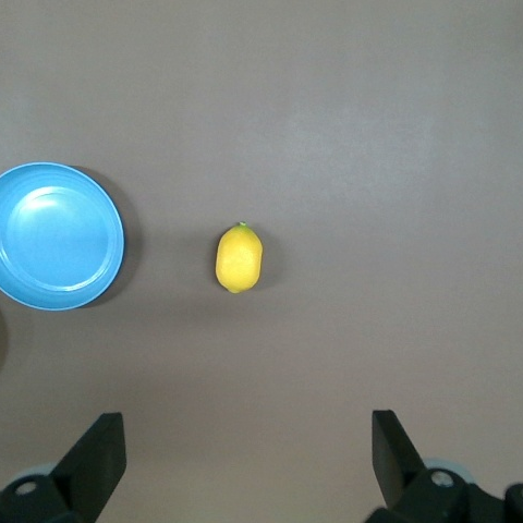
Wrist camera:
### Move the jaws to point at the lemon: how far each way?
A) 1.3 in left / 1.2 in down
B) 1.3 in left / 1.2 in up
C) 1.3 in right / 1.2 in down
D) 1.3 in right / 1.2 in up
B)

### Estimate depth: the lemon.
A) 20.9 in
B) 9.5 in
A)

